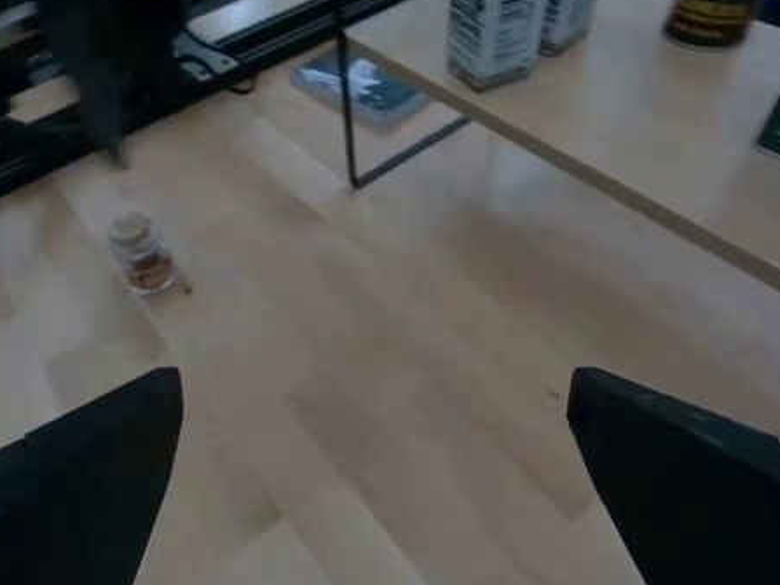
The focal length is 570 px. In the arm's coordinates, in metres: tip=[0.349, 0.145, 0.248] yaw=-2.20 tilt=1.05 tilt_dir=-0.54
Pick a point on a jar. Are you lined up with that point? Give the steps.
Jar: pixel (136, 247)
Spot straight below the gripper: below the image
Gap right in the image ≈ -0.186 m
Gap up in the image ≈ 0.247 m
Image right, in the arm's axes = (cos(yaw), sin(yaw)) = (cos(-2.20), sin(-2.20)) = (-0.589, -0.808)
Image up, in the arm's axes = (-sin(yaw), cos(yaw)) = (0.808, -0.589)
Move = gap right * image right + gap up * image up = -0.186 * (-0.589, -0.808) + 0.247 * (0.808, -0.589) = (0.309, 0.005) m
Target = tip + move = (0.349, 0.145) + (0.309, 0.005) = (0.658, 0.150) m
Length of the move = sqrt(0.309^2 + 0.005^2) = 0.309 m
Lined up (within 0.02 m)? 0.309 >= 0.02, so no
